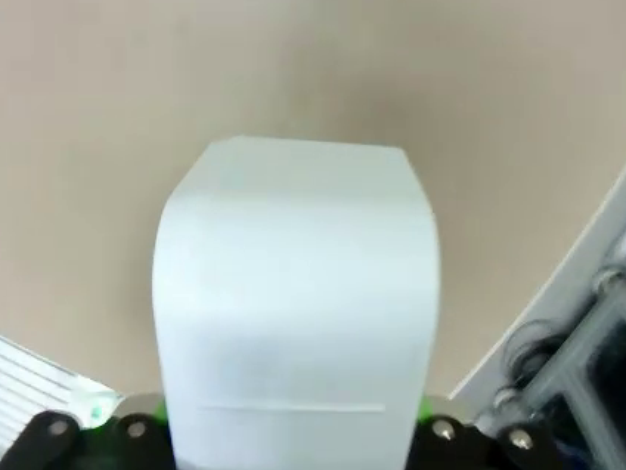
(1) Depth of the white rounded box seen at (x=296, y=309) from the viewer (centimetres)?
Solution: roughly 8.0 centimeters
(2) Depth of the point at (x=93, y=73) from the viewer (centimetres)?
Solution: roughly 30.1 centimeters
(3) Depth of the point at (x=36, y=334) from the viewer (centimetres)?
Solution: roughly 40.9 centimeters
